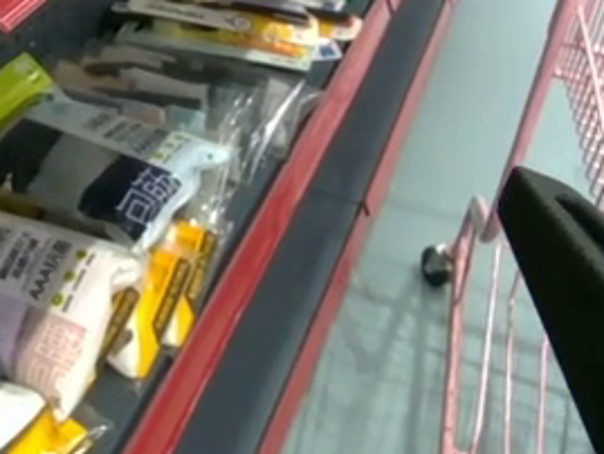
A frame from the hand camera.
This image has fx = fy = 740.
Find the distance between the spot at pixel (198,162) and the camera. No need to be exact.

60 cm

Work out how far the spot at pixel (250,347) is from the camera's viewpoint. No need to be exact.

103 cm

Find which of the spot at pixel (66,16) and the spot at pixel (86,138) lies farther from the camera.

The spot at pixel (66,16)

